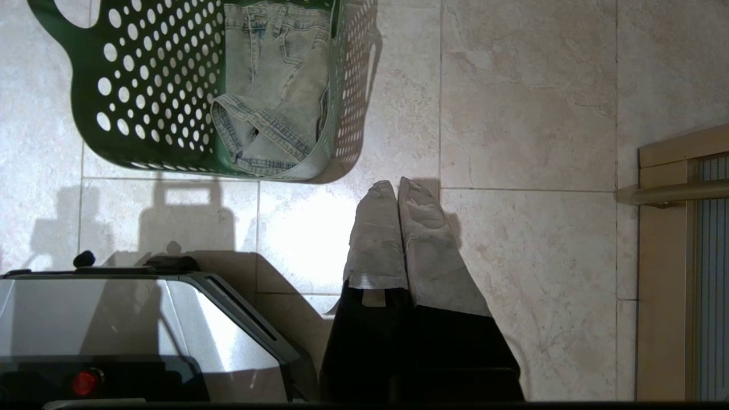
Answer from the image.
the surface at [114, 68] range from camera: 0.424 m
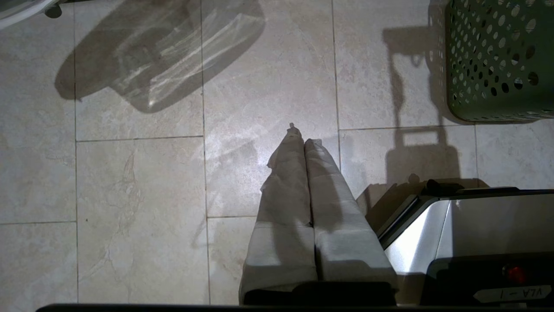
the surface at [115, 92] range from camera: 0.728 m
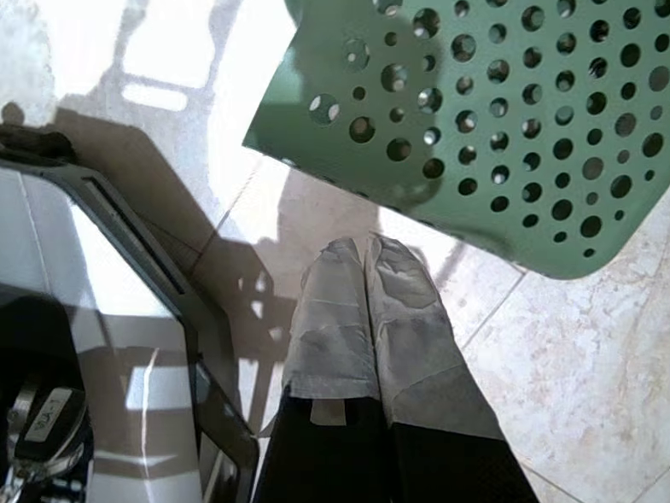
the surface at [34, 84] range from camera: 0.629 m
